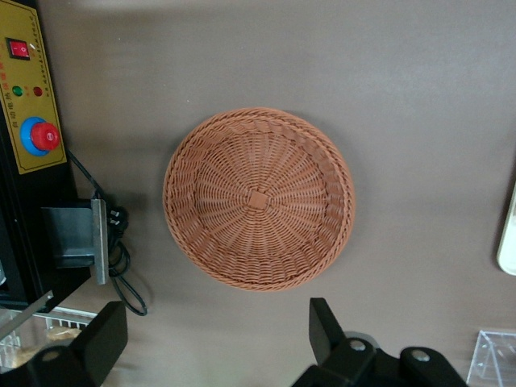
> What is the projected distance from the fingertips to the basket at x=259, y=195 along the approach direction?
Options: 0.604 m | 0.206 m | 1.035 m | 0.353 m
0.353 m
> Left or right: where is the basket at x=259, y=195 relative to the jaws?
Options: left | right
right
